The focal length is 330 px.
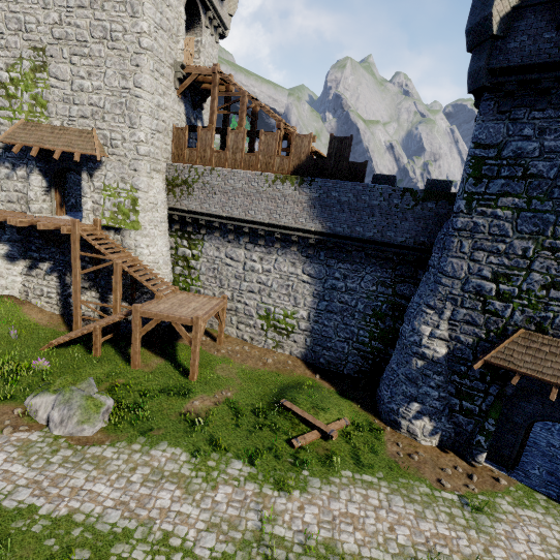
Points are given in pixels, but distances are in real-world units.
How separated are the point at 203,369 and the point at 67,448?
6739 mm

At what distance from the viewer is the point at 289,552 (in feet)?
28.0

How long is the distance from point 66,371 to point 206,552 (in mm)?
11144

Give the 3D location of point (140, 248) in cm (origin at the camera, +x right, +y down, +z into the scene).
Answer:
(-794, -174, 1906)

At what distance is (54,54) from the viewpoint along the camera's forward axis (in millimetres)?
17752

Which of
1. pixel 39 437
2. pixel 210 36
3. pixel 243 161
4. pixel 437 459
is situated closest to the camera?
pixel 39 437

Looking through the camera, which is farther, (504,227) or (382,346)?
(382,346)

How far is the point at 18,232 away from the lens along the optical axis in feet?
66.9

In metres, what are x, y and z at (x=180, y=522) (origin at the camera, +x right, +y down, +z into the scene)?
(-2.79, 6.82, 9.01)

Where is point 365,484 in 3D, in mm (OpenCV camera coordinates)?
(2988, 7148, 11169)

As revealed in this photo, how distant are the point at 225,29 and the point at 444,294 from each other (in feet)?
81.0

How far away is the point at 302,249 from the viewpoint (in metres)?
18.2

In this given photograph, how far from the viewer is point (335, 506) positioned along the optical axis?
1011 cm

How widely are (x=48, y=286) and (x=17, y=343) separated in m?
4.36

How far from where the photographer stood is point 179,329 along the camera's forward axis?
1533 cm

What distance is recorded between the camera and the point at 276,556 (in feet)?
27.6

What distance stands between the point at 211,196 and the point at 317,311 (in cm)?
898

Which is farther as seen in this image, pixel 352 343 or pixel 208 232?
pixel 208 232

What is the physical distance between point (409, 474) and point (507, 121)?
13.2m

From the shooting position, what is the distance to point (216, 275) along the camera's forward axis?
2065 centimetres

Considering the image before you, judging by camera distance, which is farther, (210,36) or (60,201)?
(210,36)

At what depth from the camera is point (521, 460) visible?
44.1ft

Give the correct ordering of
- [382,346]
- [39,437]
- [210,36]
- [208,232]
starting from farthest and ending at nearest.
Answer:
[210,36]
[208,232]
[382,346]
[39,437]
